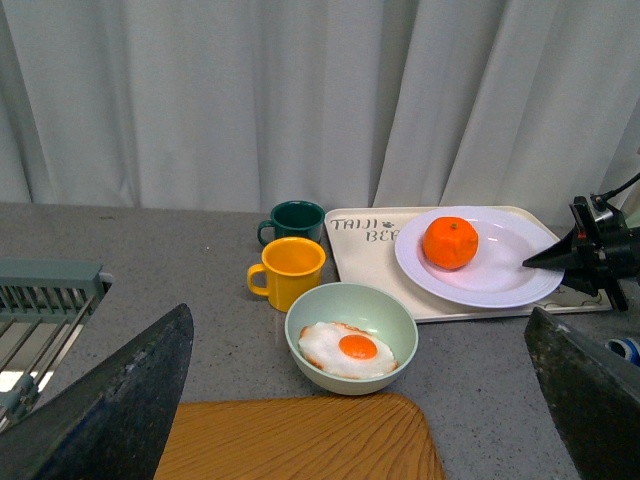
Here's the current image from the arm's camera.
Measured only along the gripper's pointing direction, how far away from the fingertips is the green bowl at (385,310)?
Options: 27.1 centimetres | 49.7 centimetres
27.1 centimetres

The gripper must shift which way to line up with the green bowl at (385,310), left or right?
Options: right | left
right

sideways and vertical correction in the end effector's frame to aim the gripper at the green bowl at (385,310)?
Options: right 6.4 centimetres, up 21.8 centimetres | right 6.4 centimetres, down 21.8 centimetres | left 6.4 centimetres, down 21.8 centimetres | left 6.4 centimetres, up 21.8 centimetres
right 6.4 centimetres, down 21.8 centimetres

